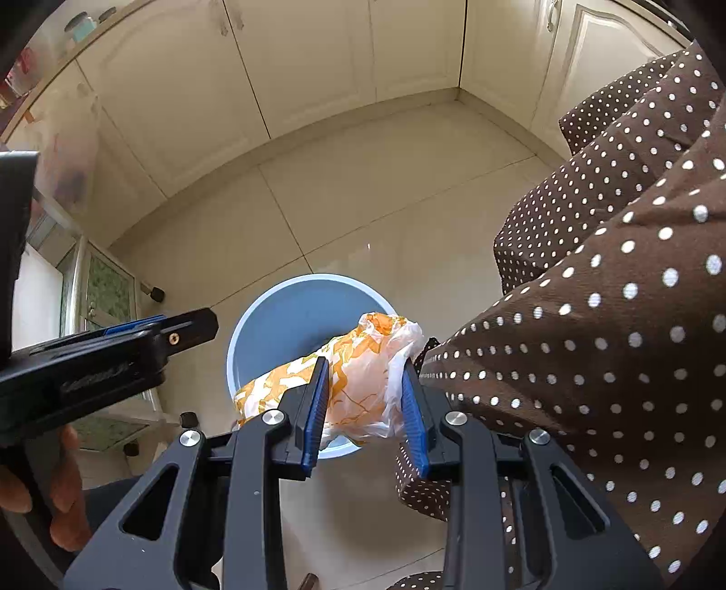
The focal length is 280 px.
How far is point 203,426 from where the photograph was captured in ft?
1.787

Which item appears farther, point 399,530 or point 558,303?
point 399,530

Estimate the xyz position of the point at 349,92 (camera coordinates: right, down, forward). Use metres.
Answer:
(-0.040, -0.721, 0.803)

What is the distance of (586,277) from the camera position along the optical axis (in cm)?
5.9

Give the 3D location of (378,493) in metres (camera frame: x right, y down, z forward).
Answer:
(0.036, 0.400, 0.465)

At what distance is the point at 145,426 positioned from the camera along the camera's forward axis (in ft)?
1.376

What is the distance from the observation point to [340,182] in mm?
816

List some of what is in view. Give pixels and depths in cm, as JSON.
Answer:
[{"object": "crinkled orange-and-white plastic bag", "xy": [363, 376], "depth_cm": 11.2}]

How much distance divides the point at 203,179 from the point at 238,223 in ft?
0.839

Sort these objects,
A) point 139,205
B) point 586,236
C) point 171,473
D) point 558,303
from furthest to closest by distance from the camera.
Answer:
point 139,205 > point 586,236 > point 558,303 > point 171,473

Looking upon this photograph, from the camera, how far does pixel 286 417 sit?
2.99 inches

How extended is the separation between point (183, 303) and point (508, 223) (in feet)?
2.621

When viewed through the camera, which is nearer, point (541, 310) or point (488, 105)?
point (541, 310)

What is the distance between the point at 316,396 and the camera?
92 mm

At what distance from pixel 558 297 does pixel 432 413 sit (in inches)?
2.08

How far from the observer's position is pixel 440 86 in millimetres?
922

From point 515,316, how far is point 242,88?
0.917m

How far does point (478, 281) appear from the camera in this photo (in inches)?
25.34
